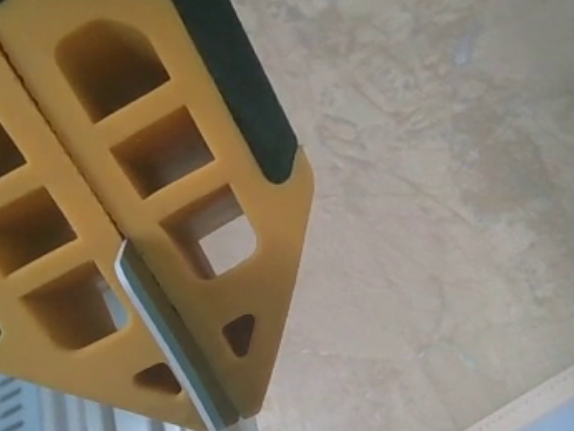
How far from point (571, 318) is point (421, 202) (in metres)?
0.093

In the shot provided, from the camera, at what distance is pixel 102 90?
85 millimetres

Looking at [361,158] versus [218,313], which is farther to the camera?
[361,158]

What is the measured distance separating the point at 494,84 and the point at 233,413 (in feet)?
0.997

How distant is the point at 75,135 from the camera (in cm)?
7.8

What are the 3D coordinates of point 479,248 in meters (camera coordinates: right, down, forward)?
(0.090, 0.016, 0.310)

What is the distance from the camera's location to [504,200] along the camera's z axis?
0.318m

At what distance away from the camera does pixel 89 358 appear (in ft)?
0.276

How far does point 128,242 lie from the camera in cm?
8.2

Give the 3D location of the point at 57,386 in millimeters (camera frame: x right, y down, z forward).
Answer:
(-31, 23, 84)

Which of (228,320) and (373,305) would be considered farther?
(373,305)

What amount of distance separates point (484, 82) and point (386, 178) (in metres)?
0.072

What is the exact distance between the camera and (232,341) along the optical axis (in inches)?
3.55

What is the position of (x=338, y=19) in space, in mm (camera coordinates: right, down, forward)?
(32, -122, 429)

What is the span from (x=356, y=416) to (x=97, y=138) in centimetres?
24.4

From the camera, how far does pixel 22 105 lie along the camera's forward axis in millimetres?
76

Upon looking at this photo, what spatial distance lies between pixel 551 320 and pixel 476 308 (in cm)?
3.2

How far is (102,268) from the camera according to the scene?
0.082m

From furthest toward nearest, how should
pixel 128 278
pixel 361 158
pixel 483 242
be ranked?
pixel 361 158 → pixel 483 242 → pixel 128 278

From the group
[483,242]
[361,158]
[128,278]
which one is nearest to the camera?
[128,278]

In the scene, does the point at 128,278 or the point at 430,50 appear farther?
the point at 430,50

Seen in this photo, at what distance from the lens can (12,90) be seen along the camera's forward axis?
0.249 feet

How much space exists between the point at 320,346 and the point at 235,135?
0.250 metres
